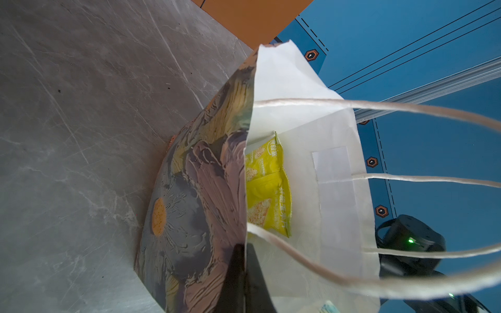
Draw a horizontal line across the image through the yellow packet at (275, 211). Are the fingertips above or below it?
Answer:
Below
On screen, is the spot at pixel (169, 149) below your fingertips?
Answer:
No
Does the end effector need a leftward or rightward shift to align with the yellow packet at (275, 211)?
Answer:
Right
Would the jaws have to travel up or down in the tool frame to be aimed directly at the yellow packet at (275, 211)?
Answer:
Down
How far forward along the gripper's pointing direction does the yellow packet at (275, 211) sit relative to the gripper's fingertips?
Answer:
120 mm
